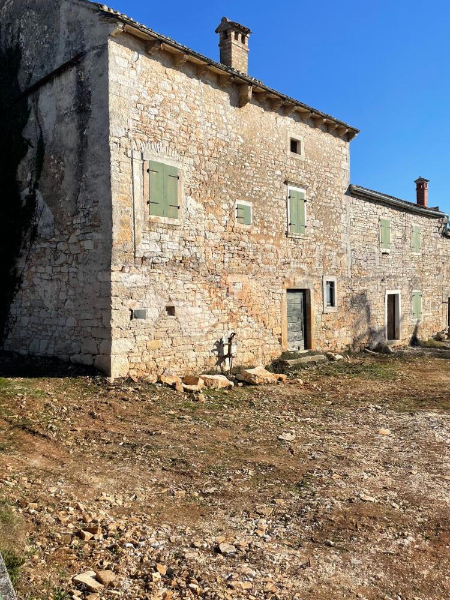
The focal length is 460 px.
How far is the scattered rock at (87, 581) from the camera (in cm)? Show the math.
Edges: (74, 583), (101, 583)
True span ≈ 17.2 cm
Span in the image = 101 − 74 = 27 px
Distance = focal length × true span / span in the image = 460 × 17.2 / 27 = 293.0 cm
